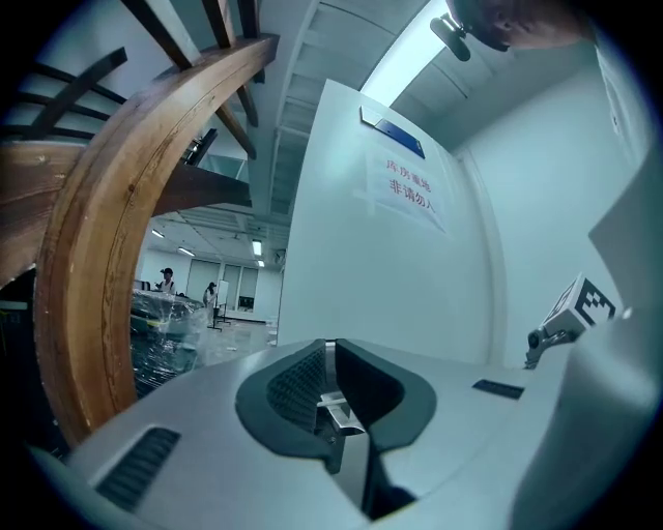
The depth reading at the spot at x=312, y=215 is 266 mm.
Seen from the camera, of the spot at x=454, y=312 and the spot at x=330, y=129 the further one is the spot at x=454, y=312.
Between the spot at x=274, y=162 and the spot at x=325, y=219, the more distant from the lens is the spot at x=274, y=162.
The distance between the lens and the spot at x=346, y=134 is 345 mm.
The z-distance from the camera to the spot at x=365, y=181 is 330 mm.
